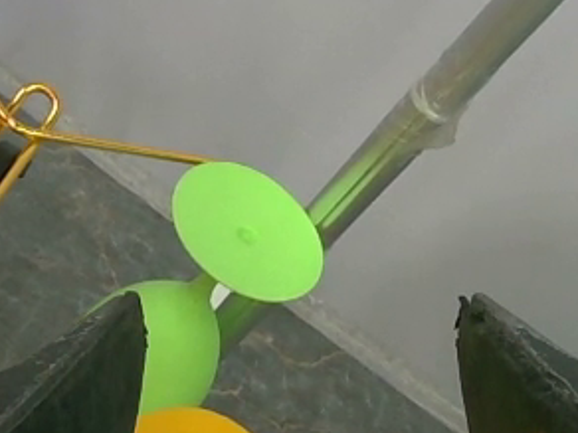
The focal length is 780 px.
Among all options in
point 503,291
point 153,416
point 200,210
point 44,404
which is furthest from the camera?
point 503,291

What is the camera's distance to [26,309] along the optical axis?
579 mm

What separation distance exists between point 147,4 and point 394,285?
30.0 cm

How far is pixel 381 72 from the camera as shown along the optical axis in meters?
0.544

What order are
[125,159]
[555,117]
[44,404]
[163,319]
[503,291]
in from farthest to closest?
[125,159] → [503,291] → [555,117] → [163,319] → [44,404]

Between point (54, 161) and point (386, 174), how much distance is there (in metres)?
0.422

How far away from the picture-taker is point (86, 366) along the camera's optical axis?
10.9 centimetres

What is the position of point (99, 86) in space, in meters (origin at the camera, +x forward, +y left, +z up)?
(0.660, 0.160, 0.111)

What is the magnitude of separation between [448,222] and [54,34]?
1.184 feet

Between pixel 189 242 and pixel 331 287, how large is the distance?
1.215 ft

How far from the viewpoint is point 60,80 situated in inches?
26.65

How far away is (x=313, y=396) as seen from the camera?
652mm

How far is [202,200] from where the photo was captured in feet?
1.103

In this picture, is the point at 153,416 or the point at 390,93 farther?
the point at 390,93

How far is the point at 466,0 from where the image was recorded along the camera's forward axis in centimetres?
49.5

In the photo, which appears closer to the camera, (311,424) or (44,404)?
(44,404)

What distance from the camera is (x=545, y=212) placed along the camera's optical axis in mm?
554

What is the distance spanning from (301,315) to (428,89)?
1.363 ft

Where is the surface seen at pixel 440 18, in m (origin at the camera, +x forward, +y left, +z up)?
(0.508, -0.100, 0.130)

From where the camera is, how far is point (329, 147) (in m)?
0.594

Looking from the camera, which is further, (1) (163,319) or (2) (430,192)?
(2) (430,192)

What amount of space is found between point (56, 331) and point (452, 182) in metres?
0.314

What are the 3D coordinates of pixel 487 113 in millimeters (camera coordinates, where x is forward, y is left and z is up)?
(529, -137, 71)
